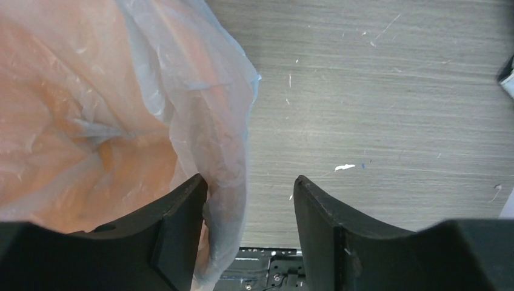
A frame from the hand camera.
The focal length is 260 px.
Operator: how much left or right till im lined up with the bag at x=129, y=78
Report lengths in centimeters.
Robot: 13.3 centimetres left
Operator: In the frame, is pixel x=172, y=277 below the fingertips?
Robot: yes
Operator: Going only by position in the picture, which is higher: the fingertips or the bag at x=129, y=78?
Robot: the bag at x=129, y=78
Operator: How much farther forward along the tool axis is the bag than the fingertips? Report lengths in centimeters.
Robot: 16.1 centimetres
